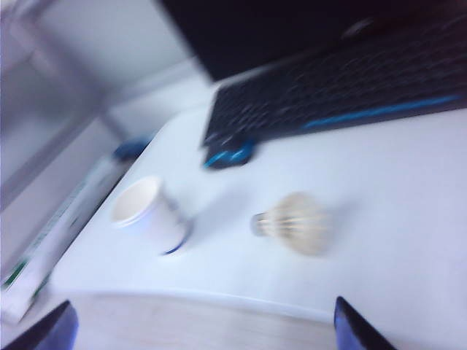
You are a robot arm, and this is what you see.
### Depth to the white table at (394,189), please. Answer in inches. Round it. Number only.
13

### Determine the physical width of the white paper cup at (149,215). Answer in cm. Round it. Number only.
6

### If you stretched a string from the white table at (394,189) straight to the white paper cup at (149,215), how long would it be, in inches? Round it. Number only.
10

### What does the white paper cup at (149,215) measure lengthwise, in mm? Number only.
101

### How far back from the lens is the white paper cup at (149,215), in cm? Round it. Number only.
38

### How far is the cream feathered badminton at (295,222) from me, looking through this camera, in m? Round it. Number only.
0.35

